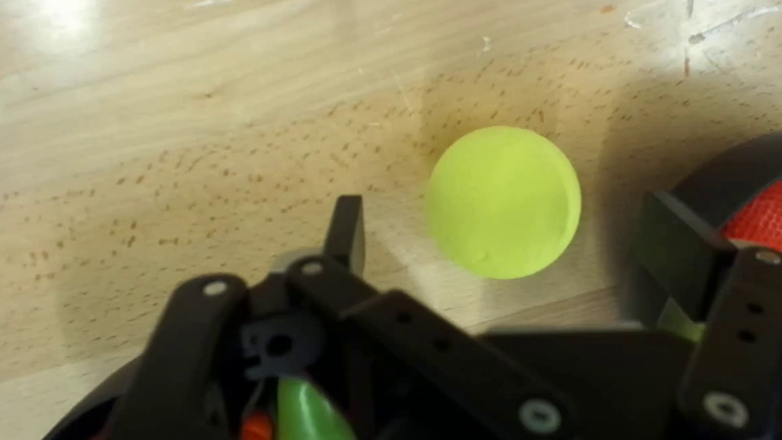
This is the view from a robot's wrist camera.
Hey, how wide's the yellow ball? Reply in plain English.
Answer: The breadth of the yellow ball is about 5.7 cm.
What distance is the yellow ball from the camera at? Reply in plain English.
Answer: From the viewpoint of this photo, the yellow ball is 17.1 cm away.
